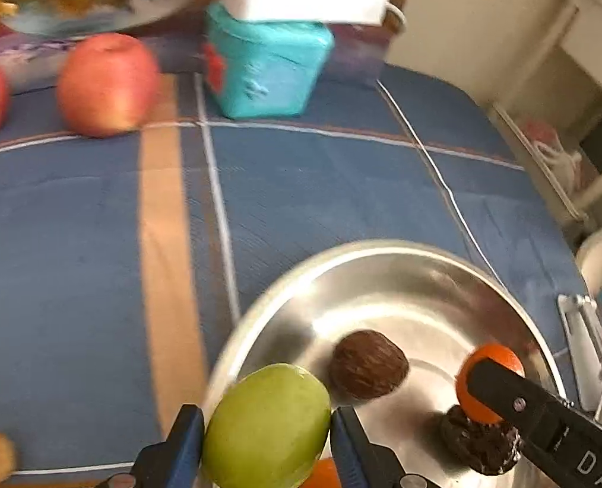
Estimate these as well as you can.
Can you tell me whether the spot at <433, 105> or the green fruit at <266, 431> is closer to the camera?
The green fruit at <266, 431>.
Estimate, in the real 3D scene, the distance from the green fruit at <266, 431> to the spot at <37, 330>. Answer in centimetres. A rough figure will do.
13 centimetres.
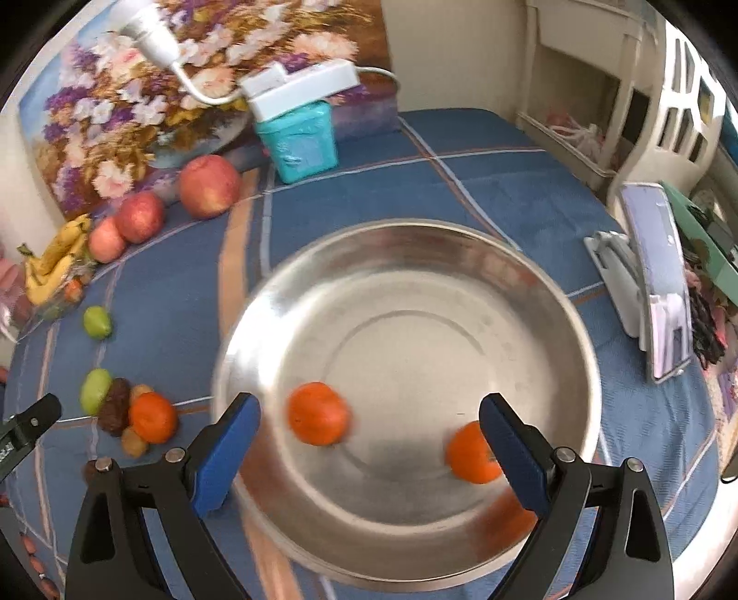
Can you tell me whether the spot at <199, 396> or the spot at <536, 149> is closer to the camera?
The spot at <199, 396>.
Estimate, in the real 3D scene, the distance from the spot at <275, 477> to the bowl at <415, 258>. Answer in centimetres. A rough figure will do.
18 centimetres.
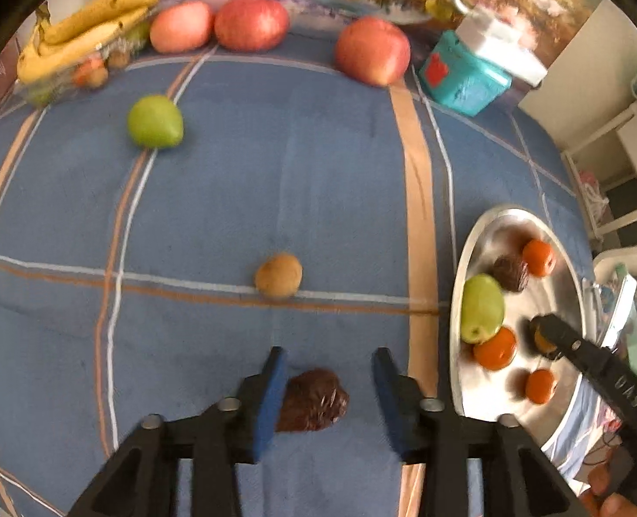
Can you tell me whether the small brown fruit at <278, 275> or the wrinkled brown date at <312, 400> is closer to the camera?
The wrinkled brown date.
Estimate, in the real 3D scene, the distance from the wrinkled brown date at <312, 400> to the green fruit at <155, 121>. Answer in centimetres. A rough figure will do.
20 centimetres.
